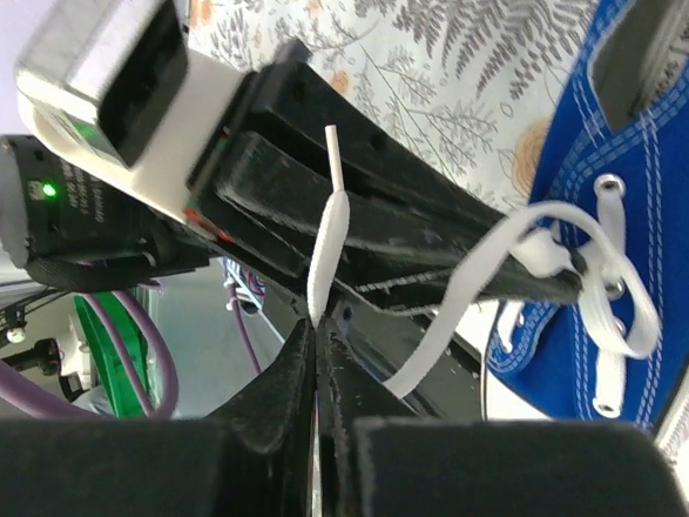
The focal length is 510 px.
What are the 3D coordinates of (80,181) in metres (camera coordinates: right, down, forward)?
(-0.108, -0.031, 0.202)

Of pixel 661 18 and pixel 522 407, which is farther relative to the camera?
pixel 522 407

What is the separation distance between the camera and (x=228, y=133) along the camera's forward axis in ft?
0.546

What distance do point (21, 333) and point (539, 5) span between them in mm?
1340

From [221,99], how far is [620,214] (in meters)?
0.137

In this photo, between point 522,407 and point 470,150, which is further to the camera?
point 470,150

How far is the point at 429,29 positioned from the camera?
0.296 meters

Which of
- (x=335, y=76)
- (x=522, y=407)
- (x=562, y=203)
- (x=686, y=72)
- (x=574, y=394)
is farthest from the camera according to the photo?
(x=335, y=76)

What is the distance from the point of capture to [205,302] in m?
0.640

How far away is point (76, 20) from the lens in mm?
124

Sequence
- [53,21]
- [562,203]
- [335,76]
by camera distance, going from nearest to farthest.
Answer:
[53,21]
[562,203]
[335,76]

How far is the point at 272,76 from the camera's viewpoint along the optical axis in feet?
0.550

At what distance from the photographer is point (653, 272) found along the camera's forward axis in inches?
6.76

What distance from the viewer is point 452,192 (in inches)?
6.87

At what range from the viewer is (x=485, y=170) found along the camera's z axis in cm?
27.9

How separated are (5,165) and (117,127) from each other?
0.302ft

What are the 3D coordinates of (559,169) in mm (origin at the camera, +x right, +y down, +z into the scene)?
(78, -32, 188)

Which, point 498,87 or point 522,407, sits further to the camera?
point 498,87

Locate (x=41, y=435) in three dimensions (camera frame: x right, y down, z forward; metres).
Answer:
(-0.020, 0.012, 0.033)

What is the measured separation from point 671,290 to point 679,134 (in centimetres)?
5.2

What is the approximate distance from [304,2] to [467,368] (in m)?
0.292

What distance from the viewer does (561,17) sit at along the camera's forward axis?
0.773 feet

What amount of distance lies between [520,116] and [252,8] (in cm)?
29.6
